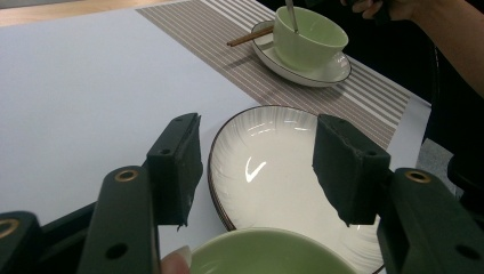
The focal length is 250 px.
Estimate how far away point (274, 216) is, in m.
0.222
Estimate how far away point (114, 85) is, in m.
0.291
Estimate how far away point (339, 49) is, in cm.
36.7
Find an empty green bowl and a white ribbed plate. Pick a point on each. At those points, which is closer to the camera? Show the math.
Empty green bowl: at (274, 251), depth ≈ 13.3 cm
White ribbed plate: at (274, 171), depth ≈ 25.7 cm
Comparison: 13.3 < 25.7
Closer: empty green bowl
